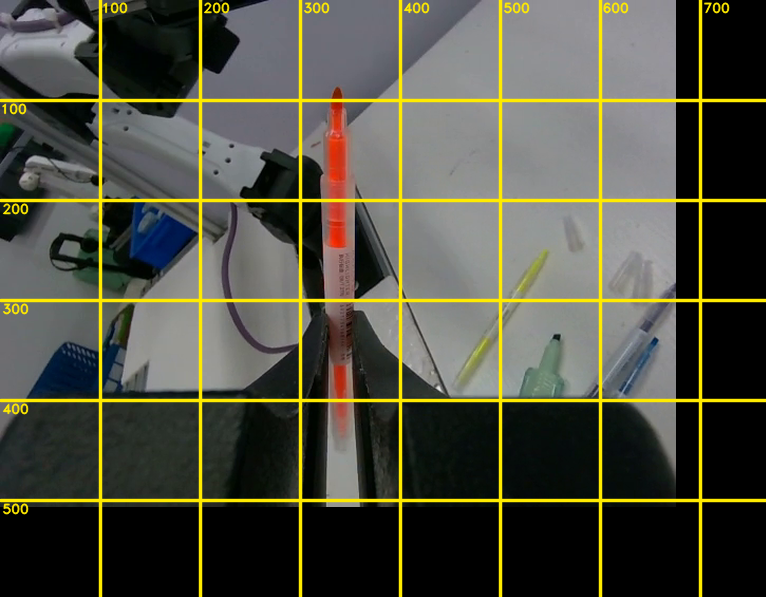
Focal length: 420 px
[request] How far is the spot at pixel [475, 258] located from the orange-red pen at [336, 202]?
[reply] ~0.312 m
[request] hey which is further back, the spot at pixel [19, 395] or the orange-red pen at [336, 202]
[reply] the spot at pixel [19, 395]
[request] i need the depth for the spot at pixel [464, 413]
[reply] ~0.034 m
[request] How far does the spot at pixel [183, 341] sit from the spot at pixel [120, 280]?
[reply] ~2.260 m
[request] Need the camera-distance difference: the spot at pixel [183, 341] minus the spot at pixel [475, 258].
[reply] ~0.302 m
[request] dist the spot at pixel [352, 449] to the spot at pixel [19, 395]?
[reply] ~2.293 m
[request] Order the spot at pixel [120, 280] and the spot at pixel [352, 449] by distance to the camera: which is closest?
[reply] the spot at pixel [352, 449]
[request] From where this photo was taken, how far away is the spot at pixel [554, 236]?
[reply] ~0.363 m
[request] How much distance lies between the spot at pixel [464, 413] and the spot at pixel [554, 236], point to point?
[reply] ~0.373 m
